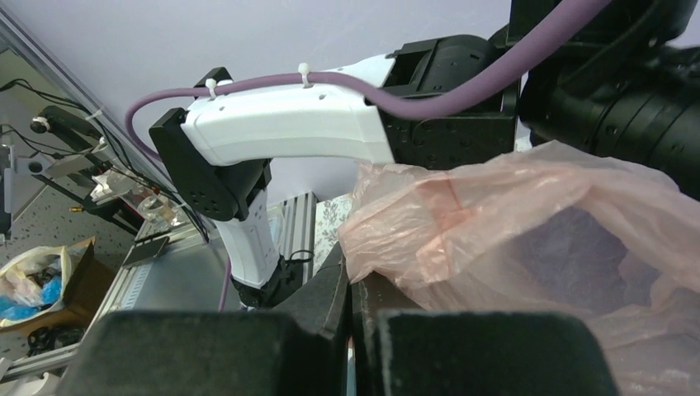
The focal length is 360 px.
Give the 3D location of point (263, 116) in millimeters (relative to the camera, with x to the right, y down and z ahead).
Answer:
(-66, -63, 263)

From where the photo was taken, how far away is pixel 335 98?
0.231 m

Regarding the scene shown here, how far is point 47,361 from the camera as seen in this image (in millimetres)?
776

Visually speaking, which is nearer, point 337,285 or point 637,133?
point 337,285

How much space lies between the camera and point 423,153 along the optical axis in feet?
0.723

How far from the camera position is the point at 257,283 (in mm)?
541

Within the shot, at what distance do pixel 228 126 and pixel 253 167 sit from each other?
9.2cm

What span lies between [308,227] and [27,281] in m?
1.299

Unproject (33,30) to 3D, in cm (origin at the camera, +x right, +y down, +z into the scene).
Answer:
(-55.7, -30.0, 61.6)

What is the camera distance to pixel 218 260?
0.841 metres

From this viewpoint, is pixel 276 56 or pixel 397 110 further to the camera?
pixel 276 56

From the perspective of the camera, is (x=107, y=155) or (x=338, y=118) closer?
(x=338, y=118)

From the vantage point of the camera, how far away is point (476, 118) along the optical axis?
0.615 ft

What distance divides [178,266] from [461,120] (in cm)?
87.3

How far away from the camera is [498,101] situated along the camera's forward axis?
0.193 m

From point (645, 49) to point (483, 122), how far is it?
0.241ft

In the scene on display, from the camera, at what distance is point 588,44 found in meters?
0.162
